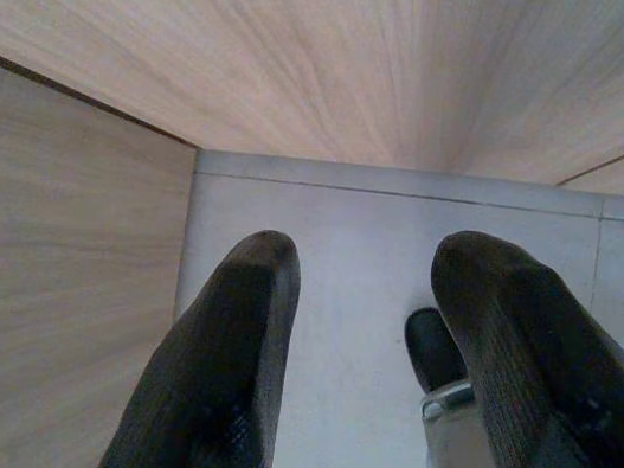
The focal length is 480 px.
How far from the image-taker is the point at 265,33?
23.3cm

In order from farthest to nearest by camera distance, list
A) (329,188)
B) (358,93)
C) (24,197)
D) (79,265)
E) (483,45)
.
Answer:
(329,188), (79,265), (24,197), (358,93), (483,45)

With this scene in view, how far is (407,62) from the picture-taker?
239 millimetres

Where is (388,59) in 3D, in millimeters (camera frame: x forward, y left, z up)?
(241, -40, 90)

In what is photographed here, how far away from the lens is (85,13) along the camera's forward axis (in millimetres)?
246

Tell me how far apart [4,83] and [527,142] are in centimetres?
41.7

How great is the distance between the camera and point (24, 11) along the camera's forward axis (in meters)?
0.254

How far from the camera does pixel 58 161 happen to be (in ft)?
1.485

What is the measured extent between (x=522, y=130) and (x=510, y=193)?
1.051 feet

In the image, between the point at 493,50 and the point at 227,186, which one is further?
the point at 227,186

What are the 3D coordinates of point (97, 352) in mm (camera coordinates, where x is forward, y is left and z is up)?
(556, 240, -133)

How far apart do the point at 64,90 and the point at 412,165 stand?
1.254ft

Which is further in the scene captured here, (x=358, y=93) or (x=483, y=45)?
(x=358, y=93)

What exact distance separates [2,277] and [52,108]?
15.2 centimetres

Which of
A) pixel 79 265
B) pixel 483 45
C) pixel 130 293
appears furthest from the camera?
pixel 130 293

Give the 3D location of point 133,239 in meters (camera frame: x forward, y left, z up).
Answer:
(0.591, 0.215, -0.007)

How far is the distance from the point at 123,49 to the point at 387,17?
0.180 meters

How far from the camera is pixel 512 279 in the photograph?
2.80 inches

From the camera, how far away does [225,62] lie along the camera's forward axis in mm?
288

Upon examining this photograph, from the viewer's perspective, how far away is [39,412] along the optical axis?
1.582 feet

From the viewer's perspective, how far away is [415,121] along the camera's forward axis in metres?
0.362

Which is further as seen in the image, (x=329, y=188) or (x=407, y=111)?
(x=329, y=188)

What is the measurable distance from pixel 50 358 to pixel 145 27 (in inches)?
14.48
